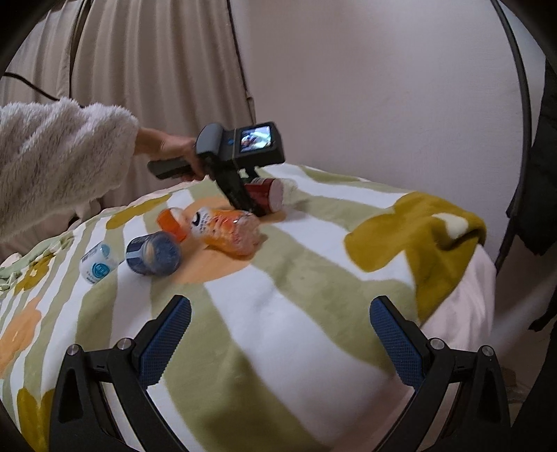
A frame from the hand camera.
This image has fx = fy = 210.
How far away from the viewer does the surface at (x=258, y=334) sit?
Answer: 15.8 cm.
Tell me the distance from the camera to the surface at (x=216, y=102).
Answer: 87.0 cm.
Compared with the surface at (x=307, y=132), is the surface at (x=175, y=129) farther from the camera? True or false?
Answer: True.
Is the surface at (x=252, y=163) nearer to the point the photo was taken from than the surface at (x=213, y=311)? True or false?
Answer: False.
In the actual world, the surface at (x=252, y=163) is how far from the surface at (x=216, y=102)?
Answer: 86.9 cm.
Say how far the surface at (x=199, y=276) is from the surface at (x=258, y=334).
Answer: 11.2 cm.
